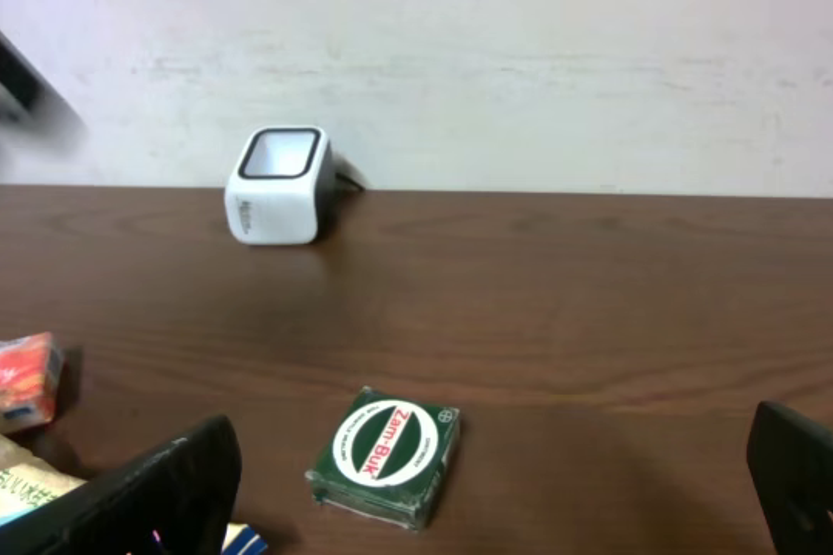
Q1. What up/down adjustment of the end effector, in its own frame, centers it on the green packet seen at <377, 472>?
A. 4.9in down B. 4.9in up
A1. A

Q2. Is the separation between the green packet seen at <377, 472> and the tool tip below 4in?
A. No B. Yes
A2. A

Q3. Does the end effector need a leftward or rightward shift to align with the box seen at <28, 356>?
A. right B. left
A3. B

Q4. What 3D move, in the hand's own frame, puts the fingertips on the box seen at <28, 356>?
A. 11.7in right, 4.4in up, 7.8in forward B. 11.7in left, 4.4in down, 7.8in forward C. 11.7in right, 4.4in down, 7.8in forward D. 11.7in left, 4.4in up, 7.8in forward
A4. B

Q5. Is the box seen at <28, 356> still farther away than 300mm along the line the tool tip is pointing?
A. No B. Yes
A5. A

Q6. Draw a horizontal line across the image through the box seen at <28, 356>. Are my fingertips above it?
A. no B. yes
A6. A

